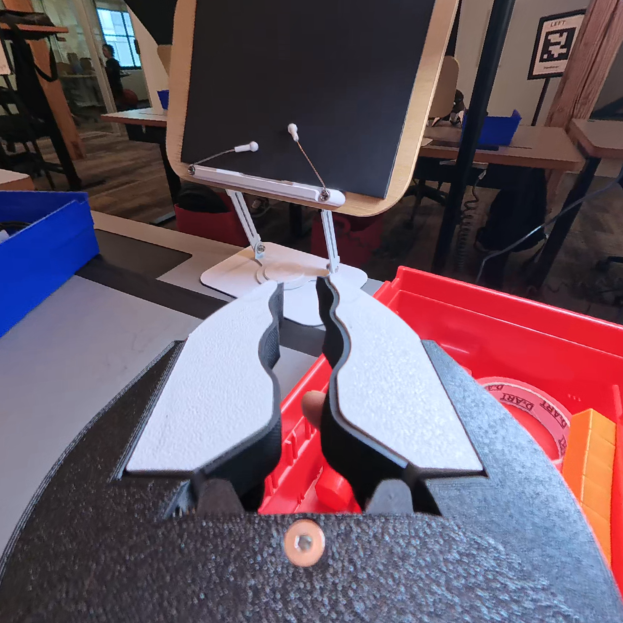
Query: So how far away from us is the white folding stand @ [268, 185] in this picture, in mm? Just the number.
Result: 376
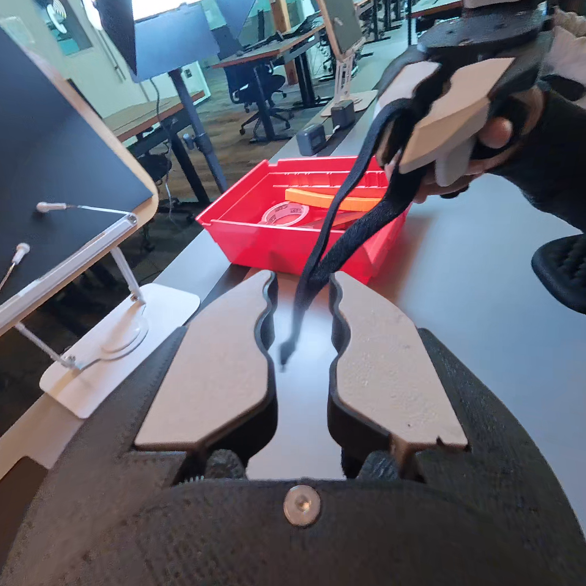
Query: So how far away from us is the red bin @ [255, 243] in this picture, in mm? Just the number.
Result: 477
